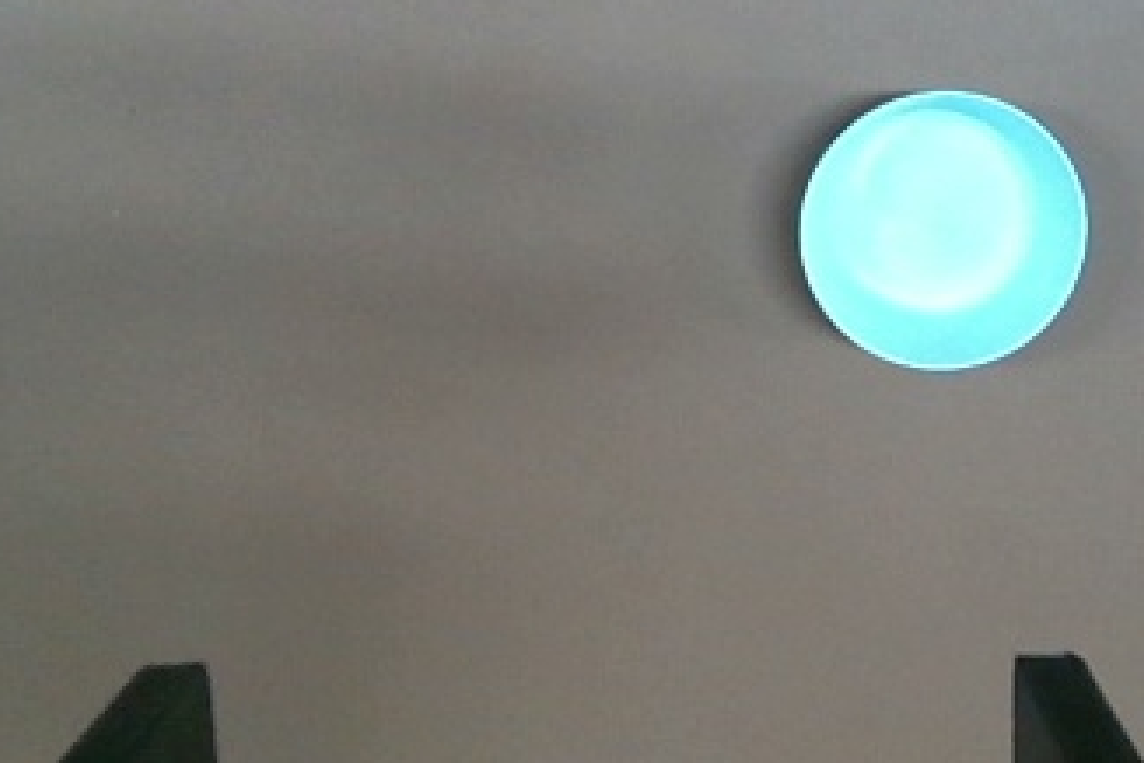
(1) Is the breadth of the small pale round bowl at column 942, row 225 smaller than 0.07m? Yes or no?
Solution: No
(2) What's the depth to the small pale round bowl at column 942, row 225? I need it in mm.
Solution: 595mm
